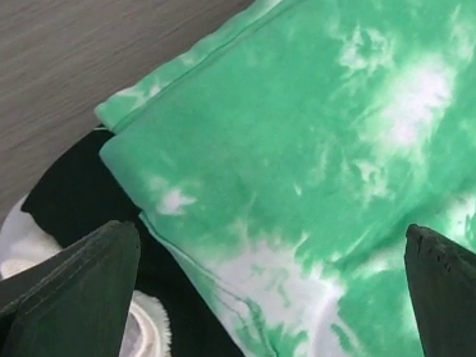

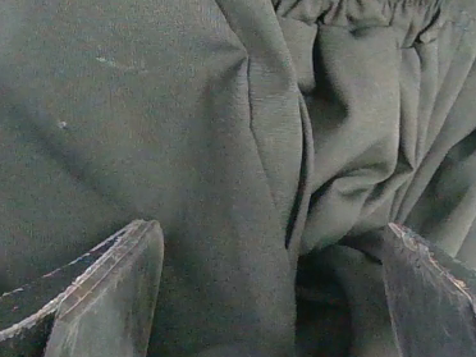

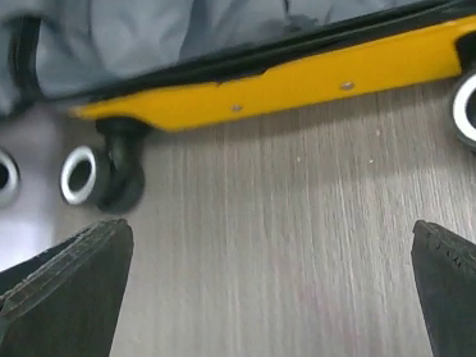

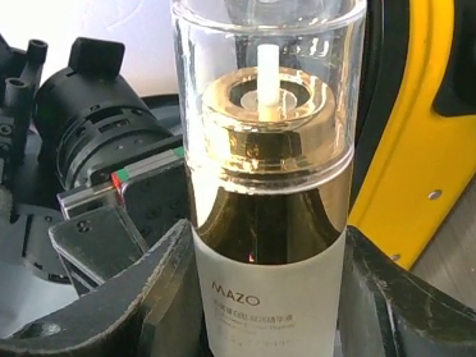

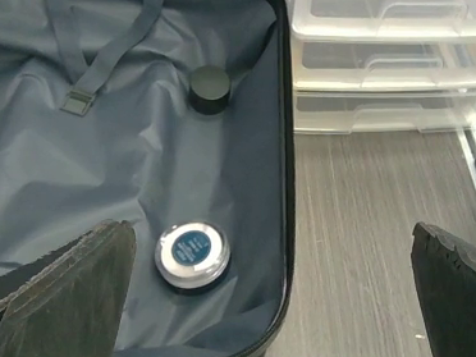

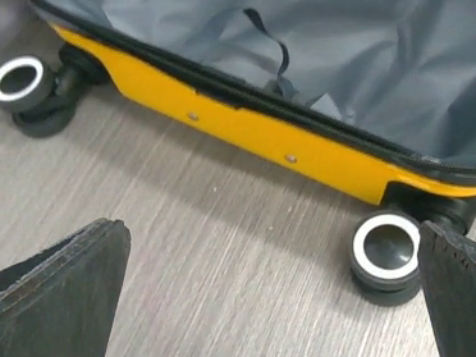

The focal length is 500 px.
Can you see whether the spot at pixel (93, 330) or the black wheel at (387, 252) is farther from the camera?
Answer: black wheel at (387, 252)
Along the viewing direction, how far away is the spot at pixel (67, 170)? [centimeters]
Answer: 44.1
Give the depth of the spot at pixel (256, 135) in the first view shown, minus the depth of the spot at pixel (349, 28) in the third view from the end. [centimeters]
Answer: 15.3
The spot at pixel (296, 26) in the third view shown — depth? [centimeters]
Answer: 37.5
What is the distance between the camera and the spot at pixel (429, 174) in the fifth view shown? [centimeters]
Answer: 53.8
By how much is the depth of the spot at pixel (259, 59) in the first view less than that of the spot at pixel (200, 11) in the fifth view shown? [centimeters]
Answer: 31.7
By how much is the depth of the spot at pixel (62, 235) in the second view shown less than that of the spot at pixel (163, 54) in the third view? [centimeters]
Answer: 32.7
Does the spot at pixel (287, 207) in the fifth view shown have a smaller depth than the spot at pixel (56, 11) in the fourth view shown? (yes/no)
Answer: yes
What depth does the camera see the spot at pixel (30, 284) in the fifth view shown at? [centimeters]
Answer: 9.8
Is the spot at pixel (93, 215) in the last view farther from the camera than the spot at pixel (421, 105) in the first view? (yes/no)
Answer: yes
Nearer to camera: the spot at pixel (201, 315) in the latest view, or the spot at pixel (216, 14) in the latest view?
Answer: spot at pixel (201, 315) in the latest view
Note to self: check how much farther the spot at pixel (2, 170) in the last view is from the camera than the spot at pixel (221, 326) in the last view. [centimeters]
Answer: 8.3
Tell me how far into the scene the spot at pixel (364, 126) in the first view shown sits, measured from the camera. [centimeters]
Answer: 26.3
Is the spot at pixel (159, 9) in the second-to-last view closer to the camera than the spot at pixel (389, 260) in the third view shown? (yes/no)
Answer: no
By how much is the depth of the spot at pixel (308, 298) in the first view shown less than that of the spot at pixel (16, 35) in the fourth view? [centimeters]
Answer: 43.5
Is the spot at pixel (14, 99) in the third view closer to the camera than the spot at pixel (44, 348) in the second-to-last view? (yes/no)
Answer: no
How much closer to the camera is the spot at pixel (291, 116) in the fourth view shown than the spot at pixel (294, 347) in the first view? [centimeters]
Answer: 14.3
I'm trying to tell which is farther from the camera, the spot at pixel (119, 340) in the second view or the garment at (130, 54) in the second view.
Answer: garment at (130, 54) in the second view
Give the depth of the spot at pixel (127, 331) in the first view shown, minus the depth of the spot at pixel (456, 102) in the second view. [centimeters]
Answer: 5.1
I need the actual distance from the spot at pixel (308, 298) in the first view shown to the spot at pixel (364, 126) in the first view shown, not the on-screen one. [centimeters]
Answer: 9.4
